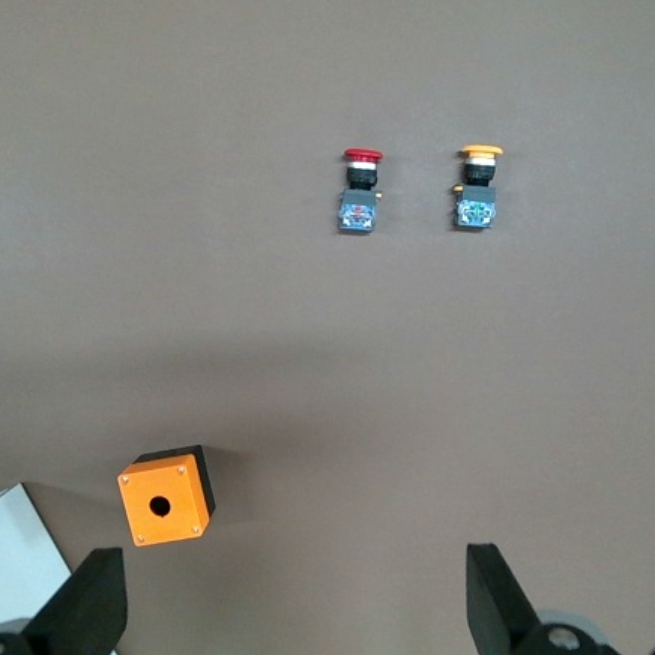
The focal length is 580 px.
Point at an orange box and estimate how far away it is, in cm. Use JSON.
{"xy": [166, 485], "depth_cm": 57.9}
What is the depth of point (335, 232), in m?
0.594
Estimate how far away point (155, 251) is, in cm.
60.3
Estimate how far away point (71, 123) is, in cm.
58.5
